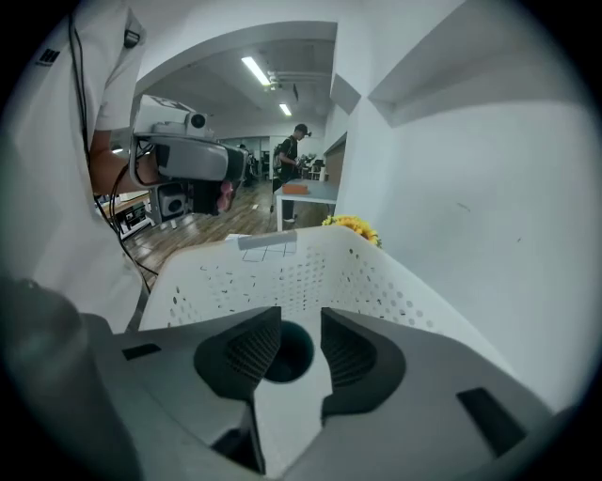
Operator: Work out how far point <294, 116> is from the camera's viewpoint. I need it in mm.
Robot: Somewhere near 4583 mm.
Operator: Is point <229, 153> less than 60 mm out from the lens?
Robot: No
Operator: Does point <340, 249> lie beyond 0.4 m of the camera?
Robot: No
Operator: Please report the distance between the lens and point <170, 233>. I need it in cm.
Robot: Approximately 208.2 cm.
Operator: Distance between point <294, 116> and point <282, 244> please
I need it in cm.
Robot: They're about 646.1 cm apart.
